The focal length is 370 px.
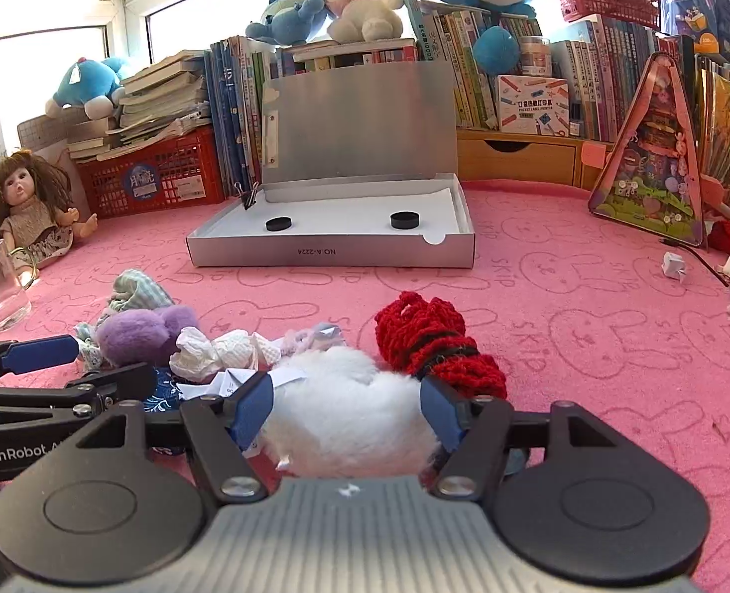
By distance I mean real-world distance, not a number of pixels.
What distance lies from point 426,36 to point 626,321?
1.680 ft

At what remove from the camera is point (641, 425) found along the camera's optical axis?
16.3cm

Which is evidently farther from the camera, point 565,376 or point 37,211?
point 37,211

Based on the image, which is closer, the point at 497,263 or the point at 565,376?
the point at 565,376

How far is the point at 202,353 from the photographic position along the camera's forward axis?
206mm

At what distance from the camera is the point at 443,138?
50.3cm

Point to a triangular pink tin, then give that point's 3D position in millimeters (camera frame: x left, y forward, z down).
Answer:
[654, 173], at (-380, 355, -157)

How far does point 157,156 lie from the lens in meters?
0.588

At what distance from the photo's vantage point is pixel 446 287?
0.310 meters

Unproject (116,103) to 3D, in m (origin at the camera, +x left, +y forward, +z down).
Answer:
(0.496, 0.547, -0.388)

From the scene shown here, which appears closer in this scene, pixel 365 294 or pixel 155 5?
pixel 365 294

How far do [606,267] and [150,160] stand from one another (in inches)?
29.51

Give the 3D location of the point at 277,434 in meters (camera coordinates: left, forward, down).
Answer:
(0.038, 0.151, 0.061)

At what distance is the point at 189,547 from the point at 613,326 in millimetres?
297

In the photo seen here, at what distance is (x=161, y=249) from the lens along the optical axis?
0.442 m

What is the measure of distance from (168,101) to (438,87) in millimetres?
460

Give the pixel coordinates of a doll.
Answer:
(31, 208)

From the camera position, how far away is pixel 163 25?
660mm

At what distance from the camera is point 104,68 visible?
505 millimetres
